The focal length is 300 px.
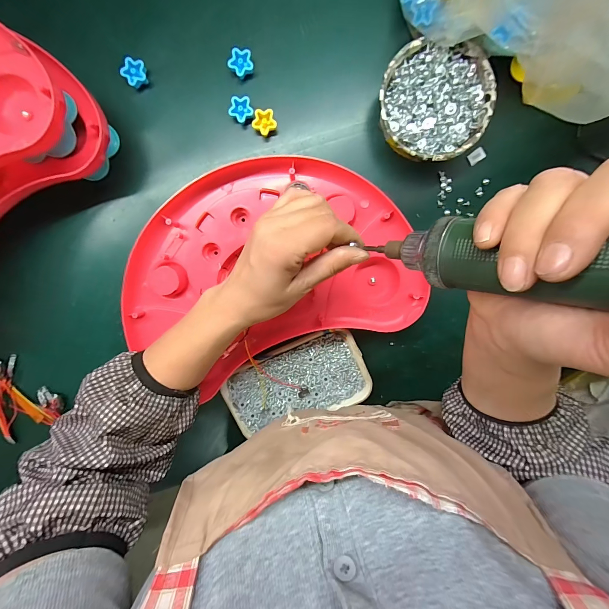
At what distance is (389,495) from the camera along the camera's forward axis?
0.625 feet

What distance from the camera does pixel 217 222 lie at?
13.10 inches

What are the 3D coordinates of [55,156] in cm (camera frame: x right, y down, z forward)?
(-26.2, -15.6, 31.2)

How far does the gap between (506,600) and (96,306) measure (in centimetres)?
44.9

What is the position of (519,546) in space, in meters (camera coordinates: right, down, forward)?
(0.118, 0.133, 0.163)

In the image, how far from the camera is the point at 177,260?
0.339 metres

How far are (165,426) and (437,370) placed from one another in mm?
318

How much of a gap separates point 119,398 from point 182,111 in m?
0.318

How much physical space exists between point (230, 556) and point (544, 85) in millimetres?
399

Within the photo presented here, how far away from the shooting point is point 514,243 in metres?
0.129

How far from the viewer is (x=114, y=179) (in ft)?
1.185

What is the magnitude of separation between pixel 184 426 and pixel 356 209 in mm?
288

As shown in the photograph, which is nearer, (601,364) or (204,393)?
(601,364)

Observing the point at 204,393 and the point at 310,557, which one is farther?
the point at 204,393

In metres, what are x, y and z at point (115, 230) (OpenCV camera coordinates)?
(-0.236, -0.092, 0.370)

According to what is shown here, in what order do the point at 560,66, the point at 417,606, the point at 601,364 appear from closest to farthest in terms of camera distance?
1. the point at 601,364
2. the point at 417,606
3. the point at 560,66

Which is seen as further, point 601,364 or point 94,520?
point 94,520

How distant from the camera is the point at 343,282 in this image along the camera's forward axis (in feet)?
1.131

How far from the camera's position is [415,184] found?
1.187 feet

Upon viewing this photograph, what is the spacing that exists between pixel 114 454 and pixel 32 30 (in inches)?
17.81

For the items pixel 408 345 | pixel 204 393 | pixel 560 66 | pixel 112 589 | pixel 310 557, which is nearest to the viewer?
pixel 310 557

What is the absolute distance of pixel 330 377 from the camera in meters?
0.377

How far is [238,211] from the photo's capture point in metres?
0.334
